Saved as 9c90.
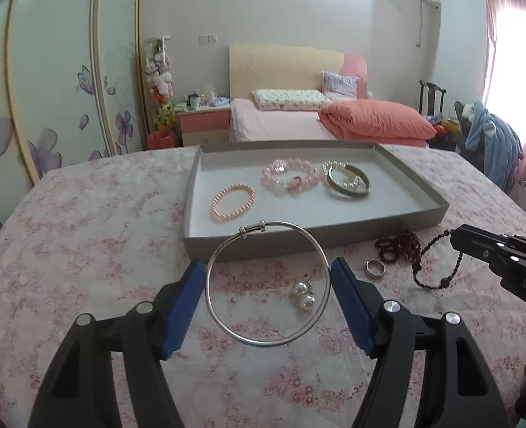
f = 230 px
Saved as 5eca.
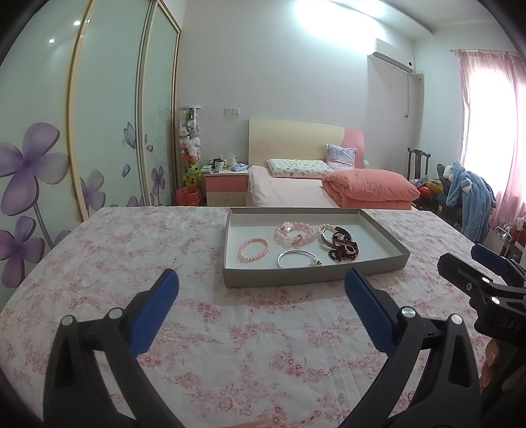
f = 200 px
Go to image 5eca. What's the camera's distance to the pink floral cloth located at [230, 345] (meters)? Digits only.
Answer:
0.18
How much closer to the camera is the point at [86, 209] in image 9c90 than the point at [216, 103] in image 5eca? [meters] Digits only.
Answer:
1.73
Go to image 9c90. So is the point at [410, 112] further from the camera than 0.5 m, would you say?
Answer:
yes
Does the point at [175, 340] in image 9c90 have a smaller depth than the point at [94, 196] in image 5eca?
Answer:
yes
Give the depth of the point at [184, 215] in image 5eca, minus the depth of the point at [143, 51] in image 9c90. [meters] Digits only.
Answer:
-0.99
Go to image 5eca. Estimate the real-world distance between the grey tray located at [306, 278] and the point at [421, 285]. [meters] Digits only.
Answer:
0.22
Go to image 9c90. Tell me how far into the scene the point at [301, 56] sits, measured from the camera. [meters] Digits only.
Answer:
1.80
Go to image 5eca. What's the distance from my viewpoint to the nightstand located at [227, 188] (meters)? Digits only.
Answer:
2.06
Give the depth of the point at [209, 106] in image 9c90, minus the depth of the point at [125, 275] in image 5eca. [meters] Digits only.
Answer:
1.52
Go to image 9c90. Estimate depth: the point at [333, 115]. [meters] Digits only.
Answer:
1.35
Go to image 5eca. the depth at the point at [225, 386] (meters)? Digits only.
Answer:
0.14
